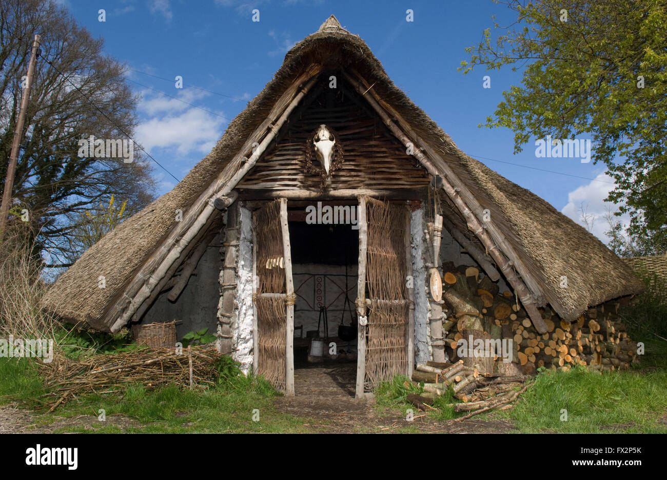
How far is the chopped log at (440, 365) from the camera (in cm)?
604.3
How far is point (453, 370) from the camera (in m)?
5.695
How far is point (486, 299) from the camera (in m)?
6.633
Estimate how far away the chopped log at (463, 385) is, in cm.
549.2
